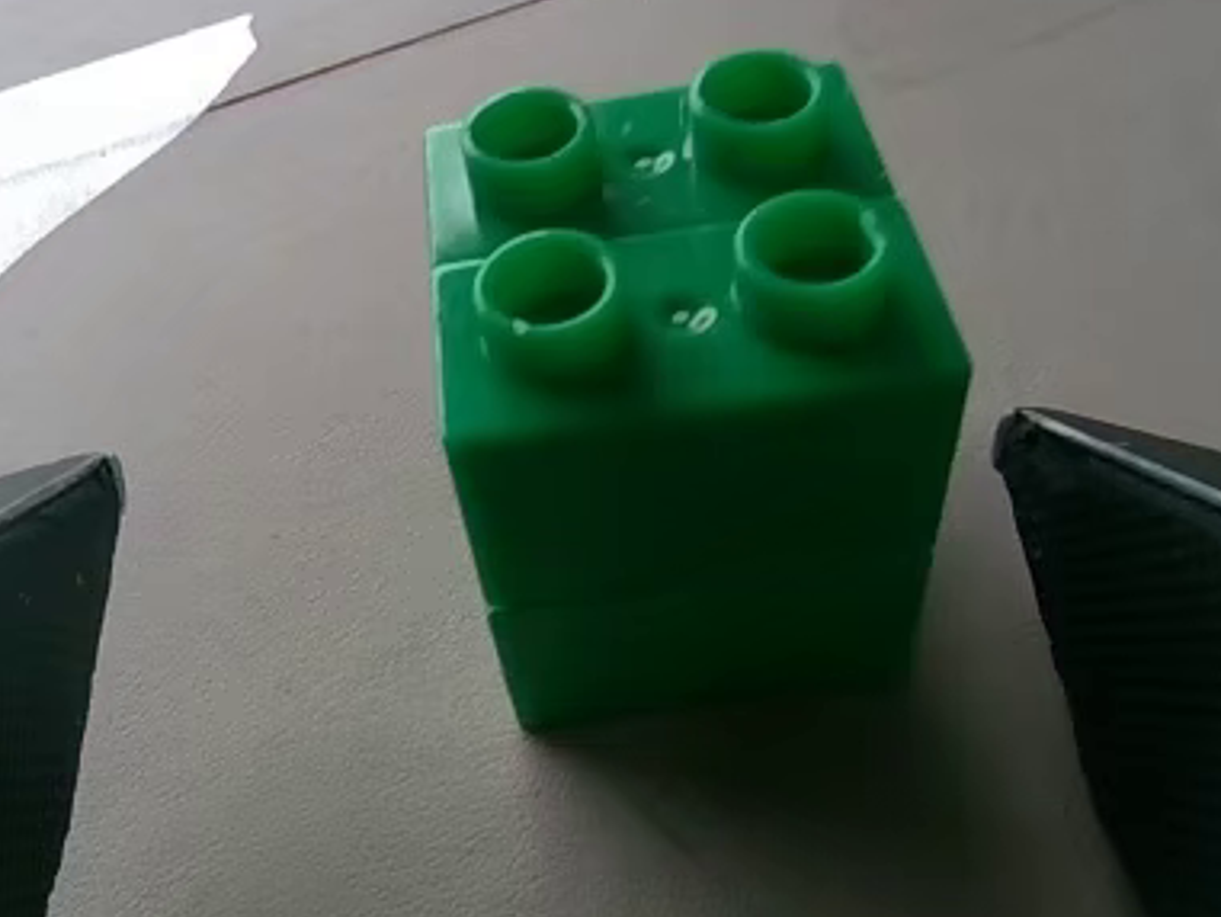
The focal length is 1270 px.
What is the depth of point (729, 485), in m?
0.083
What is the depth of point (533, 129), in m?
0.095
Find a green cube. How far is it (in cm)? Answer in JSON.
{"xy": [690, 386], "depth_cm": 7.9}
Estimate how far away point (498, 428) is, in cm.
7.9
